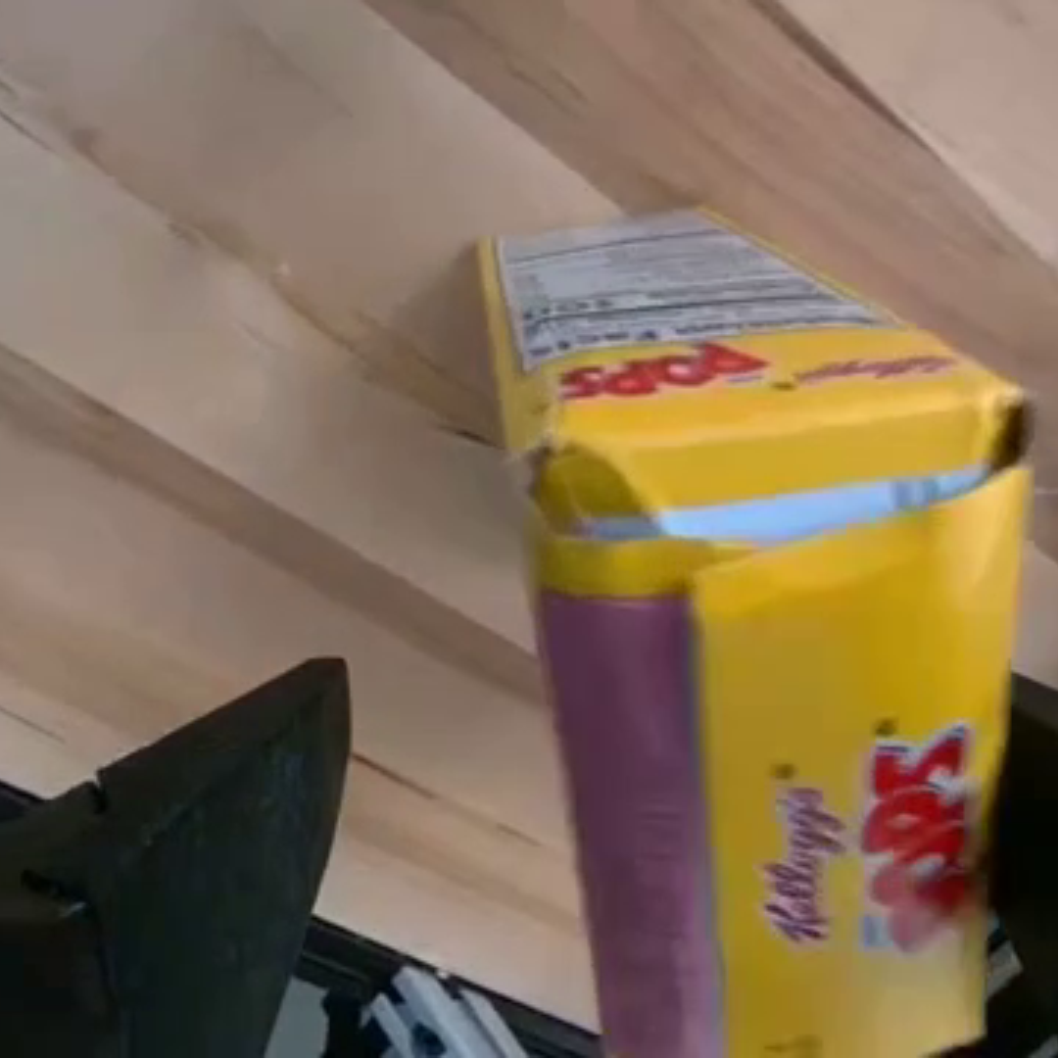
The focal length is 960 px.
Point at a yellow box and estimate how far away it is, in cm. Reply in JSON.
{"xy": [780, 589], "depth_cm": 7.0}
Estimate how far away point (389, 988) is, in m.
0.263
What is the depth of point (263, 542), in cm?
20.2
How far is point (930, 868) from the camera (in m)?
0.084
